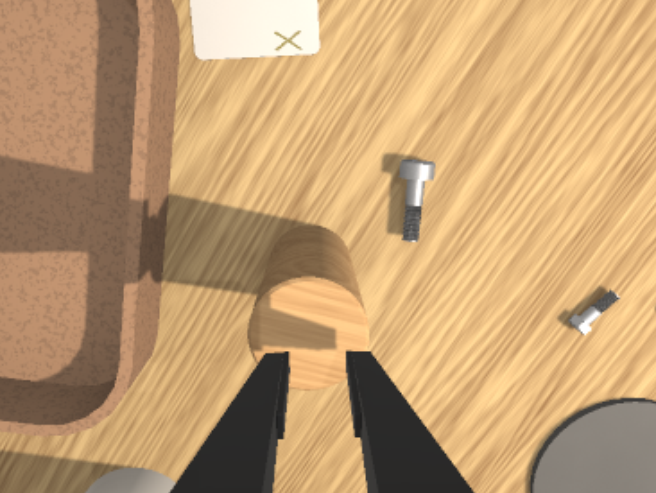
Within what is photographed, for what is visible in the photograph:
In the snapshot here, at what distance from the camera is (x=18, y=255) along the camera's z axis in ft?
0.754

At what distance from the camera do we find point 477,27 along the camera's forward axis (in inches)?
8.43

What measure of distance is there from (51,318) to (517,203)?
0.745ft

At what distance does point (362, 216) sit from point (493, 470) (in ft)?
0.506

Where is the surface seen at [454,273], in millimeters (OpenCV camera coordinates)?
(60, 13, 241)

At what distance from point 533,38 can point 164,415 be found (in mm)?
250

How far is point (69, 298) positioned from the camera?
23.6cm

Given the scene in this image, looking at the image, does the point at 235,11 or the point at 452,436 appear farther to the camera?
the point at 452,436

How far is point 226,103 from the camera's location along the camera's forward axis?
0.718 ft

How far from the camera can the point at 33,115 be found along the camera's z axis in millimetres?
215

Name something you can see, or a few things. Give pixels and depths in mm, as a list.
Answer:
- bolt [414, 194]: 220 mm
- tray [9, 158]: 219 mm
- coaster [628, 463]: 265 mm
- cylinder [309, 307]: 156 mm

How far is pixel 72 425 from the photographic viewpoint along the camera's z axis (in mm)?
216

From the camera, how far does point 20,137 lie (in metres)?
0.217

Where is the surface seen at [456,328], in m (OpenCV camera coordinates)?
(0.063, 0.040, 0.248)

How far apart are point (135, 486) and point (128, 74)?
19.6cm

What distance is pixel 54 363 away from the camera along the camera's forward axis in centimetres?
24.4
